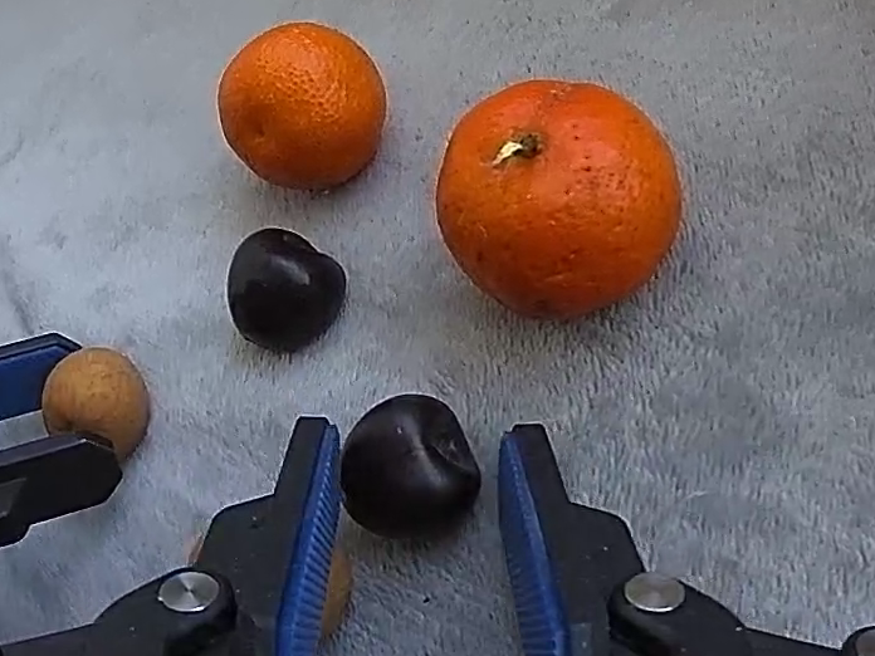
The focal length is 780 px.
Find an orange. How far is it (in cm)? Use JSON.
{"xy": [303, 93], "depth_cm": 15.3}
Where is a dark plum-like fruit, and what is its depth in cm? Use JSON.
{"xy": [407, 463], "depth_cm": 11.6}
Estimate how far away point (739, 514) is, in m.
0.10
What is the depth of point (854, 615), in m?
0.09
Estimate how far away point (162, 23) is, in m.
0.24
